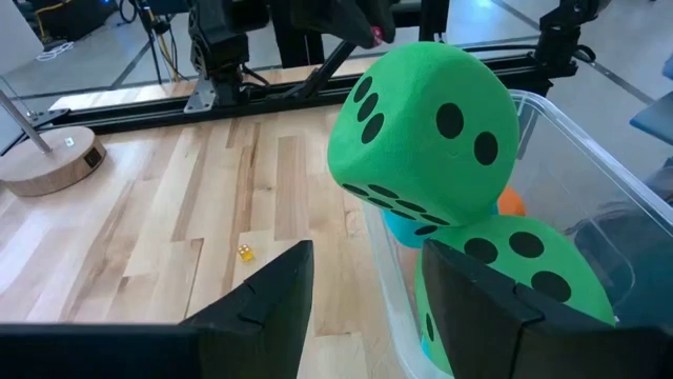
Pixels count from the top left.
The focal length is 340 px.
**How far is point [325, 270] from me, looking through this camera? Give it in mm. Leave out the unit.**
374

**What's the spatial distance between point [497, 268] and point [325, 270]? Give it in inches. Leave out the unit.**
8.9

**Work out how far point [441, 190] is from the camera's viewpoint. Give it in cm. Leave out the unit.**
16.4

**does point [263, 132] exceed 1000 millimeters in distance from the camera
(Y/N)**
N

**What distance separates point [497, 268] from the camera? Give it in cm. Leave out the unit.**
17.4

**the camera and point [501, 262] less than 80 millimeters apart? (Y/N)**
N

